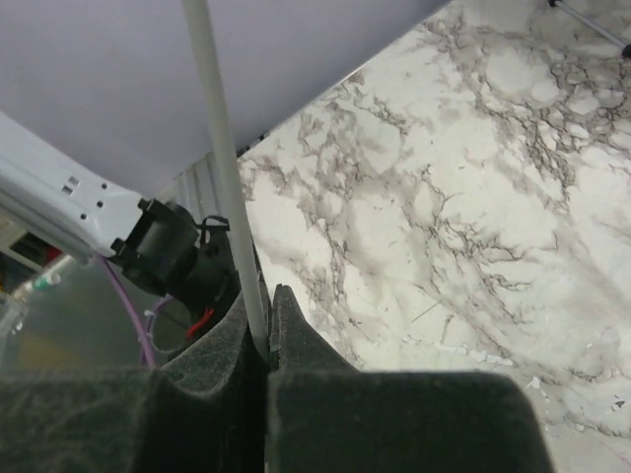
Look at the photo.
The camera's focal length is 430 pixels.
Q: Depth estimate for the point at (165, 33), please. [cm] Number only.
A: 57.5
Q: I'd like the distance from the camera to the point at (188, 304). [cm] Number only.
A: 48.9
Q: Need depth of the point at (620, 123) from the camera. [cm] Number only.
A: 38.1
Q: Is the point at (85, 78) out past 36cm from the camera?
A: Yep
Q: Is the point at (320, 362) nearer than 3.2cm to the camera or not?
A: Nope
